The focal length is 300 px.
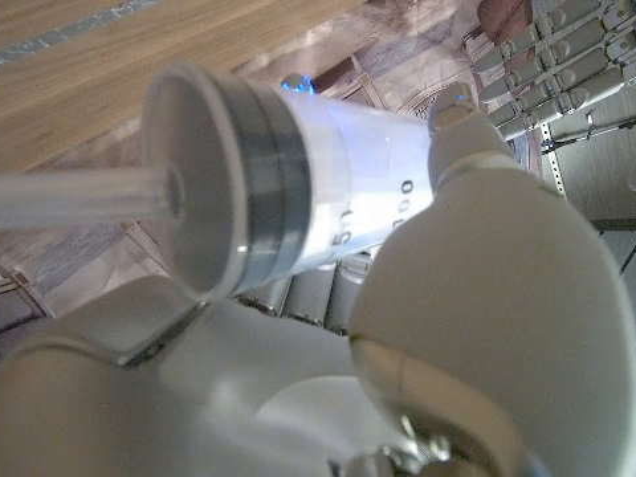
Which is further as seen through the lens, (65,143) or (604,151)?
(604,151)

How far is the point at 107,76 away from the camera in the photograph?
374 millimetres

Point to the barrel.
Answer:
[335, 199]

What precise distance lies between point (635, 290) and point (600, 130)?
0.809 meters

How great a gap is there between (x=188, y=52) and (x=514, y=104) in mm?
418

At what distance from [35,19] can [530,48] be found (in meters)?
0.419

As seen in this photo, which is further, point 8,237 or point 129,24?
point 8,237

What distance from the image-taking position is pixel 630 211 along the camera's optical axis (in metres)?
1.660

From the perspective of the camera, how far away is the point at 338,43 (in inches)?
27.48

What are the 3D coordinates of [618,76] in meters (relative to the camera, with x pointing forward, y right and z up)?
(0.235, 0.241, 0.120)

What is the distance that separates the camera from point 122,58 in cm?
35.9

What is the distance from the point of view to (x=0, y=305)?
18.40 inches

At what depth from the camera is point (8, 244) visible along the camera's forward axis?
0.476m

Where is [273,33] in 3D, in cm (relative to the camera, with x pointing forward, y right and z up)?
(54.9, -7.9, 34.0)

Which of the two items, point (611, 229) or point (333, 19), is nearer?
point (333, 19)

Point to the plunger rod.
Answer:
[24,199]

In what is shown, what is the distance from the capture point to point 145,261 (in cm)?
53.0

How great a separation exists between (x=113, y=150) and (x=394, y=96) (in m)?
0.620

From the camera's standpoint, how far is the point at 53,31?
269 mm
